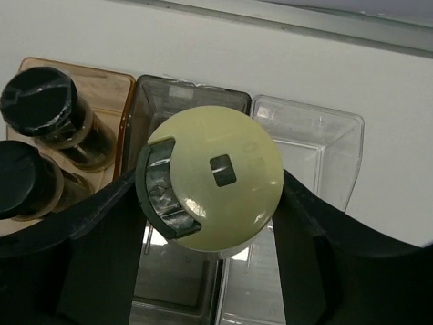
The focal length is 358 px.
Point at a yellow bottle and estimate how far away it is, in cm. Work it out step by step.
Pixel: (219, 171)
Edge pixels: (178, 241), (242, 114)
Apparent span = sqrt((242 - 178)^2 + (241 - 114)^2) = 142 px
Actual span ≈ 4.7 cm
Distance = focal length * actual span / apparent span = 358 * 4.7 / 142 = 11.8 cm
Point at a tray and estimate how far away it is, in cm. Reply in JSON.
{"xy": [337, 122], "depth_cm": 31.7}
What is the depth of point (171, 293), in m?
0.26
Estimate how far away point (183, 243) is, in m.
0.11
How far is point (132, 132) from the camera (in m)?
0.24
